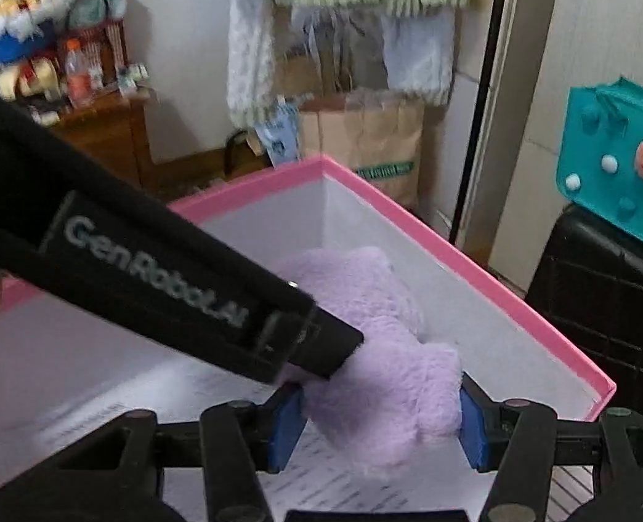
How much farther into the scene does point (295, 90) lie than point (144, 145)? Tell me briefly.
Around 267mm deeper.
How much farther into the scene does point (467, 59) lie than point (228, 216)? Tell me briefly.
Around 833mm deeper.
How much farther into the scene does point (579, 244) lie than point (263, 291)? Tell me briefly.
Around 583mm deeper.
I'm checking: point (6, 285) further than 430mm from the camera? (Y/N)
N.
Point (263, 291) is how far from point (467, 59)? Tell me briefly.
About 1210mm, straight-line.
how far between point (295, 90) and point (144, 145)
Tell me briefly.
Close to 533mm.
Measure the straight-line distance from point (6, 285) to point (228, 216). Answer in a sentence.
I'd say 130mm.
